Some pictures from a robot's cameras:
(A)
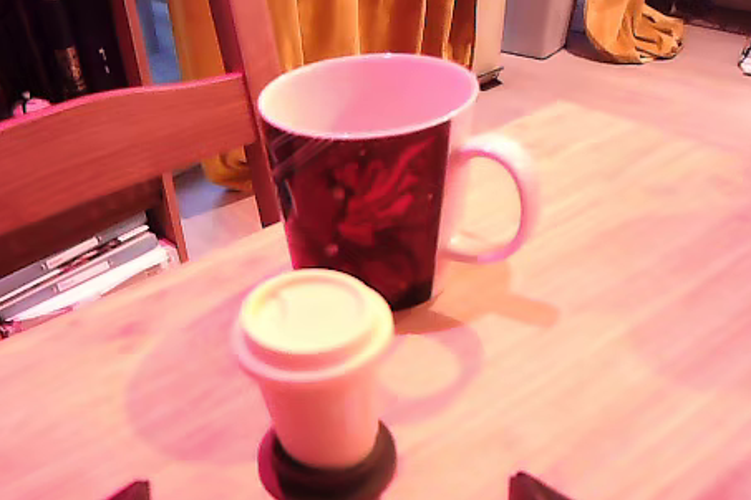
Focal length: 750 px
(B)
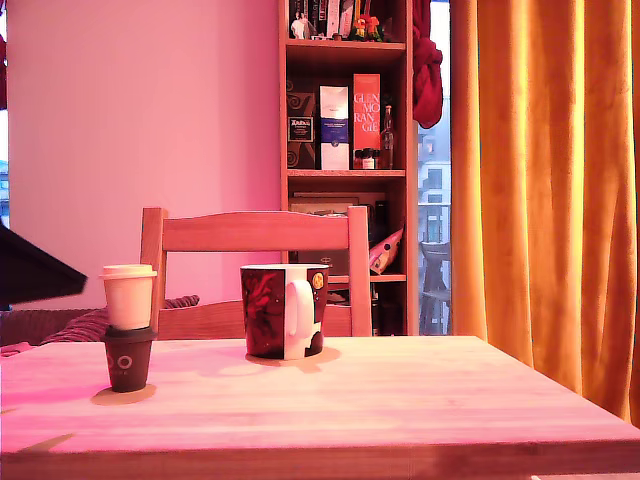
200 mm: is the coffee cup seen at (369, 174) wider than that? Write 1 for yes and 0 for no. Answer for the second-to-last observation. 0
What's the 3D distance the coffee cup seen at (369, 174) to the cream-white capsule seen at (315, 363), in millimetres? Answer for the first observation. about 121 mm
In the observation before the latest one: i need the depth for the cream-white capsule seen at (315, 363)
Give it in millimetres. about 158 mm
